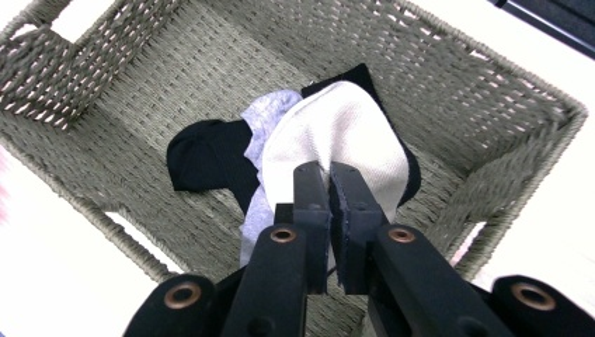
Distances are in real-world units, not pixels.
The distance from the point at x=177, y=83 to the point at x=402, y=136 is 25.1 cm.
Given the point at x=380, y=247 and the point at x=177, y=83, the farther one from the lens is the point at x=177, y=83.
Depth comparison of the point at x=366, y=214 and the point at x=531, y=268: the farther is the point at x=531, y=268.
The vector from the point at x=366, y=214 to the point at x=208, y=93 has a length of 29.8 cm.
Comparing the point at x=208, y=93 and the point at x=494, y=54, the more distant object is the point at x=208, y=93.
